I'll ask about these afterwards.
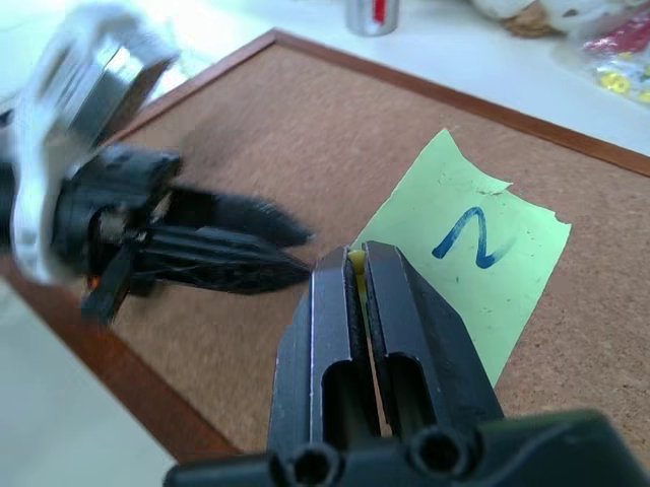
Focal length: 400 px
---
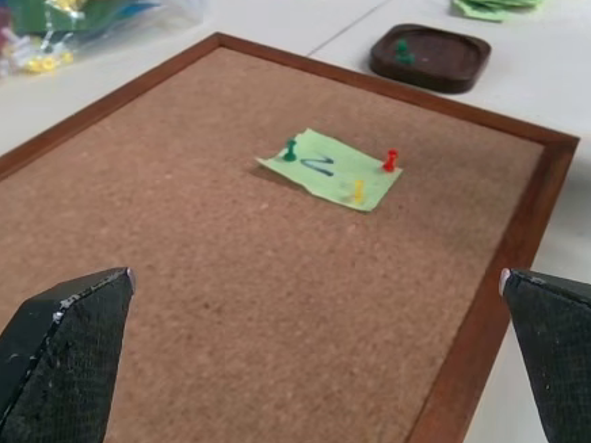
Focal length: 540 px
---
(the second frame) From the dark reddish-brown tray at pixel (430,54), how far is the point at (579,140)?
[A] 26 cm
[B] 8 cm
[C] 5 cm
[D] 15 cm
D

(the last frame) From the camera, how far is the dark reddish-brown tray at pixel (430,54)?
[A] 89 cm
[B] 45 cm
B

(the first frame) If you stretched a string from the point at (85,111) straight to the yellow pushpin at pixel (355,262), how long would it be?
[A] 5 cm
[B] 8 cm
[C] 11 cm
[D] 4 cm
C

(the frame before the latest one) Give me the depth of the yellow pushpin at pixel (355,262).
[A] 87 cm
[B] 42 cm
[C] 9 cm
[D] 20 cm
C

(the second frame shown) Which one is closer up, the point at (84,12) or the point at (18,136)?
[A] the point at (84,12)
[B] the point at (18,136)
B

